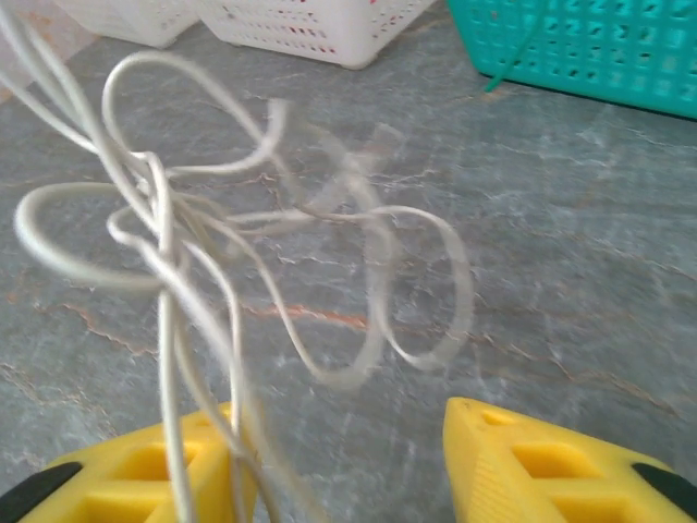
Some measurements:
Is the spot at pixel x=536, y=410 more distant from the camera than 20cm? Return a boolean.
False
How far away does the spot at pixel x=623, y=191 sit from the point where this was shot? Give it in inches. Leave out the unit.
7.5
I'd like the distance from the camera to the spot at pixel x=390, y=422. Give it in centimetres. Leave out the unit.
15.9
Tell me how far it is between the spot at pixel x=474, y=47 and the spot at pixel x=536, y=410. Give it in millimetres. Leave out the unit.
202
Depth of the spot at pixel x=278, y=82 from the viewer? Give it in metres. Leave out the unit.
0.341
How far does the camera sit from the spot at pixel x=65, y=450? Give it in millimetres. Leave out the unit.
191
